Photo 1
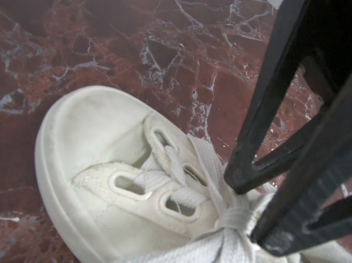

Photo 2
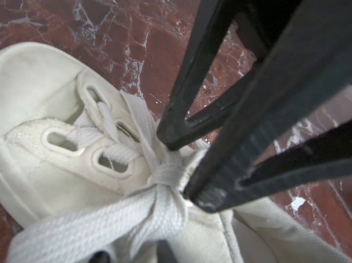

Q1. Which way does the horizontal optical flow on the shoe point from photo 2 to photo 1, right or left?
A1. right

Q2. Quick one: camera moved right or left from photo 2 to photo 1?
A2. left

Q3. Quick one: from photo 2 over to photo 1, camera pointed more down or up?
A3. up

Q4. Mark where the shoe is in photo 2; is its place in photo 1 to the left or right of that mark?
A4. right

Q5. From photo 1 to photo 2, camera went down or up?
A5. down

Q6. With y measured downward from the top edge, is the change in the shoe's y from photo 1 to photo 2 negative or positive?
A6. negative

